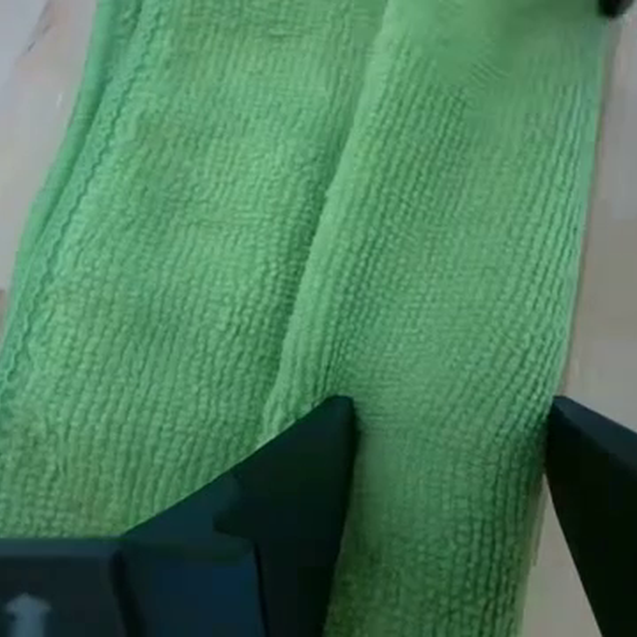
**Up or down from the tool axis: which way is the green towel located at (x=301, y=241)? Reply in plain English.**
Go up.

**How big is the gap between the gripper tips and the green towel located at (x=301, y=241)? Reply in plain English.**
Estimated at 45 millimeters.

